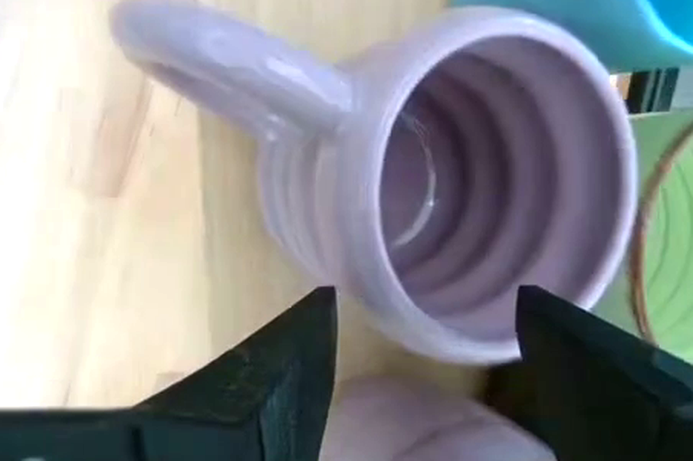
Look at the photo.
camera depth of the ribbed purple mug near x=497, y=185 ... 16.5cm
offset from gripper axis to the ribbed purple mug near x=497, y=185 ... Right by 2.7cm, then up by 0.7cm
